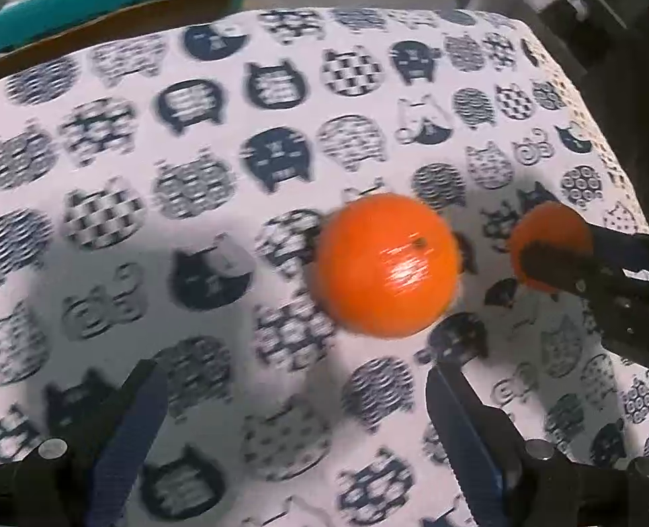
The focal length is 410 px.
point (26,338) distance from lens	14.8 cm.
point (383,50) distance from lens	24.7 cm.
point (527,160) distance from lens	28.2 cm.
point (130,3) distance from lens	28.3 cm.
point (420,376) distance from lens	20.8 cm.
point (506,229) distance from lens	25.9 cm.
